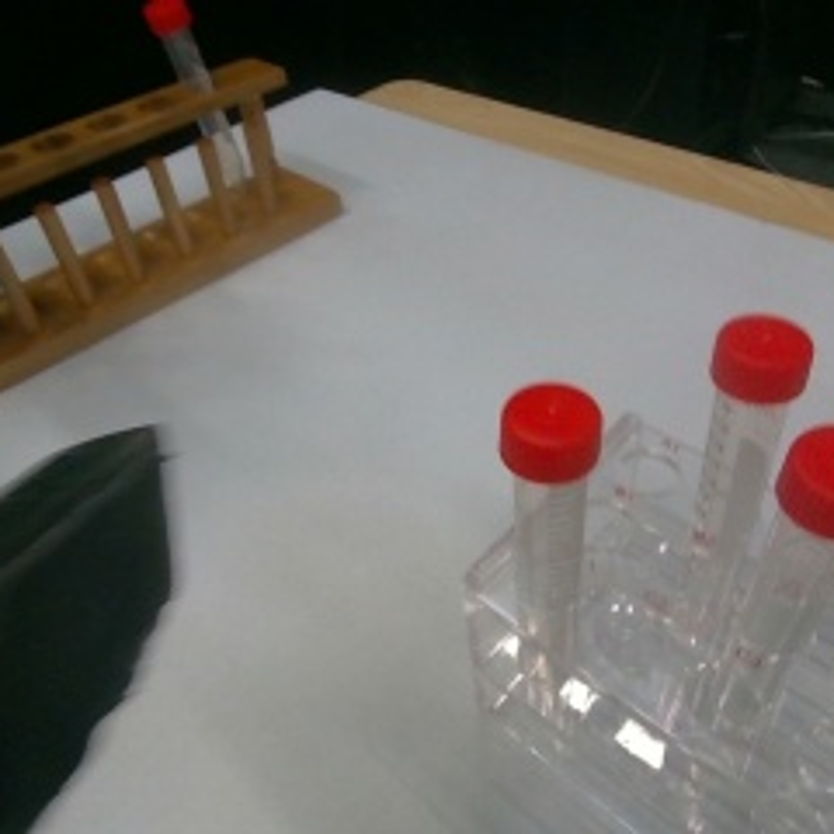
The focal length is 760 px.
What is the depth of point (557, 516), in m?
0.163
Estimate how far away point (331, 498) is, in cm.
30.9
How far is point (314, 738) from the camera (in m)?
0.237
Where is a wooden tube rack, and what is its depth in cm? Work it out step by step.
Location: (53, 311)
Edges: (50, 131), (133, 322)
Size in the image = √((133 − 50)² + (322 − 131)²) = 208 px
True size ≈ 10.6 cm
Distance = focal length × true size ÷ size in the image = 760 × 10.6 ÷ 208 = 38.7 cm
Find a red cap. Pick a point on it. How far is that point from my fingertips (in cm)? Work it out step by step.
Where the fingertips would meet: at (510, 460), depth ≈ 11.2 cm
Red cap: at (550, 411), depth ≈ 15.3 cm
Forward = object depth − fingertip depth = 15.3 − 11.2 = 4.1 cm
Right of the fingertips ≈ 1.1 cm
Down from the fingertips ≈ -0.7 cm
Distance = √(forward² + right² + down²) = √(4.1² + 1.1² + (-0.7)²) = 4.3 cm
